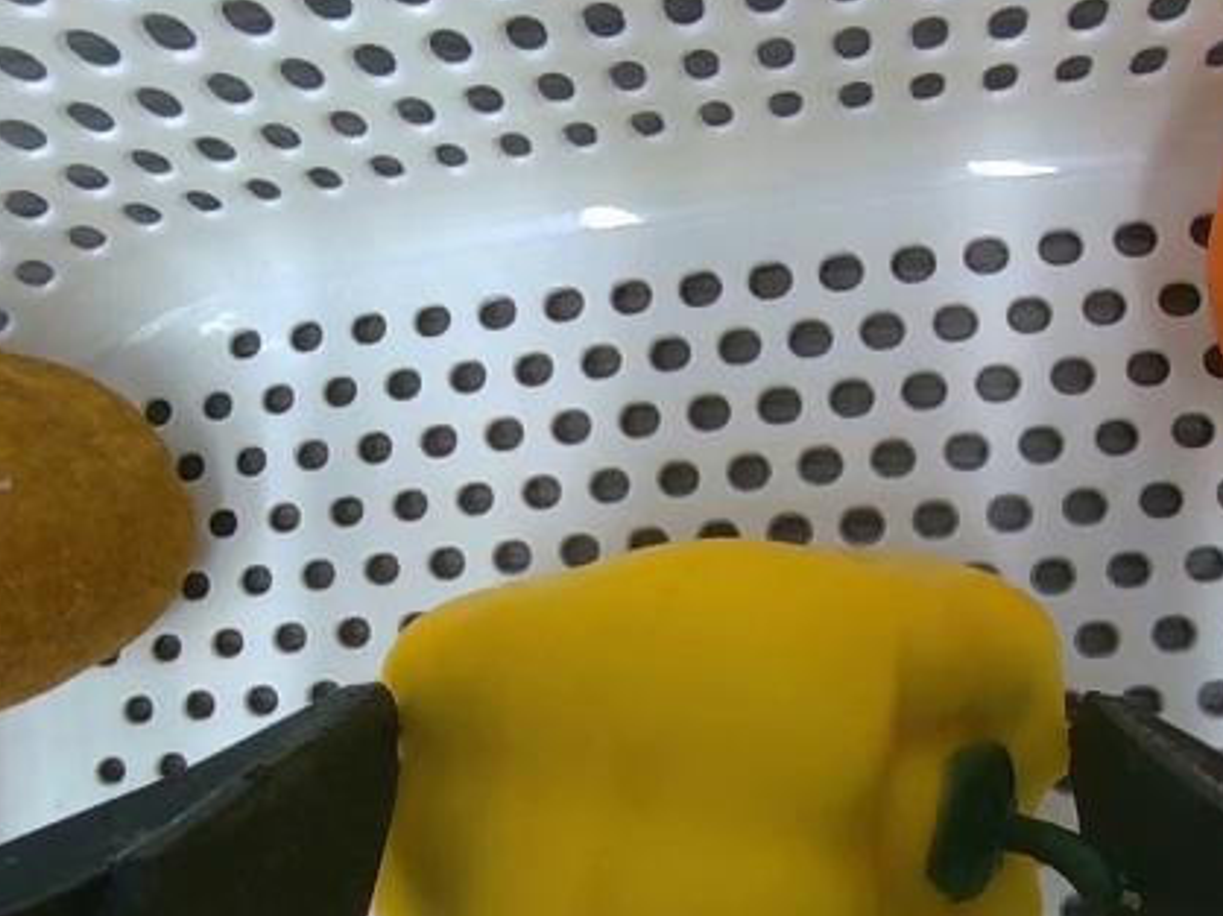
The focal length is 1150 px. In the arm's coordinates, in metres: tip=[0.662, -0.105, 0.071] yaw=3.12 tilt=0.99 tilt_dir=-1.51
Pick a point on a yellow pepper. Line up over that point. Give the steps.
Yellow pepper: pixel (721, 776)
Spot straight below the gripper: (731, 725)
Offset right in the picture ≈ 0.003 m
Offset up in the picture ≈ -0.005 m
Picture right, in the arm's axes = (cos(yaw), sin(yaw)) = (cos(3.12), sin(3.12)) = (-1.000, 0.022)
Picture up, in the arm's axes = (-sin(yaw), cos(yaw)) = (-0.022, -1.000)
Move = offset right × picture right + offset up × picture up = 0.003 × (-1.000, 0.022) + (-0.005) × (-0.022, -1.000) = (-0.003, 0.005) m
Target = tip + move = (0.662, -0.105) + (-0.003, 0.005) = (0.659, -0.100) m
Distance to move = √((-0.003)² + 0.005²) = 0.006 m
Lined up before moving (within 0.02 m)? 0.006 < 0.02, so yes
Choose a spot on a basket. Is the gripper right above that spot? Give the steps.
Basket: pixel (510, 229)
Spot straight below the gripper: (731, 725)
Offset right in the picture ≈ -0.044 m
Offset up in the picture ≈ 0.085 m
Picture right, in the arm's axes = (cos(yaw), sin(yaw)) = (cos(3.12), sin(3.12)) = (-1.000, 0.022)
Picture up, in the arm's axes = (-sin(yaw), cos(yaw)) = (-0.022, -1.000)
Move = offset right × picture right + offset up × picture up = -0.044 × (-1.000, 0.022) + 0.085 × (-0.022, -1.000) = (0.042, -0.086) m
Target = tip + move = (0.662, -0.105) + (0.042, -0.086) = (0.704, -0.191) m
Distance to move = √(0.042² + (-0.086)²) = 0.096 m
Lined up (within 0.02 m)? 0.096 ≥ 0.02, so no
